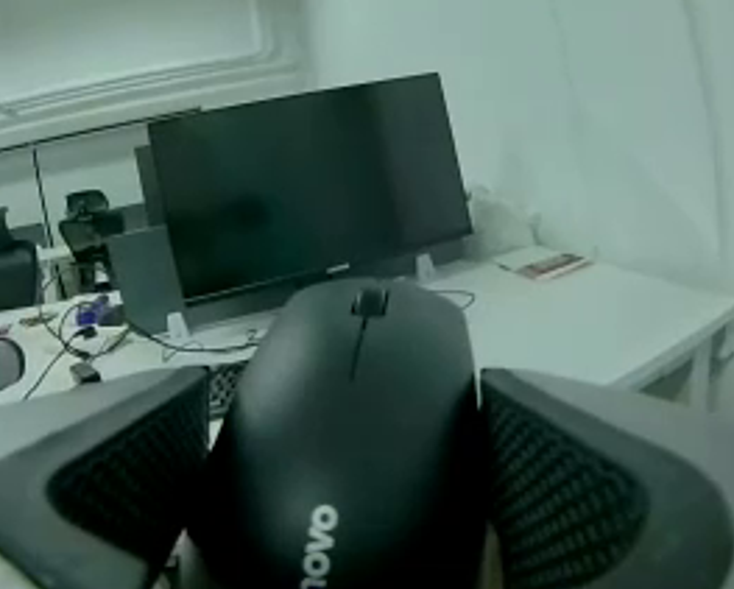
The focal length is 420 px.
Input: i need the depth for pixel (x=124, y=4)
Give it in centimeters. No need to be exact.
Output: 238 centimeters from the camera.
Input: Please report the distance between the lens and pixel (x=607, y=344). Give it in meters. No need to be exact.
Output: The depth is 0.58 meters.
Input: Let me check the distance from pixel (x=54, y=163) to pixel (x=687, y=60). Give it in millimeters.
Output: approx 4053 millimeters
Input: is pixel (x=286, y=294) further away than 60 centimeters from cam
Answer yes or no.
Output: yes
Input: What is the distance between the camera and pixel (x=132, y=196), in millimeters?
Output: Around 3219 millimeters.
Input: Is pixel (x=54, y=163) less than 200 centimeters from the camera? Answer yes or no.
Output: no
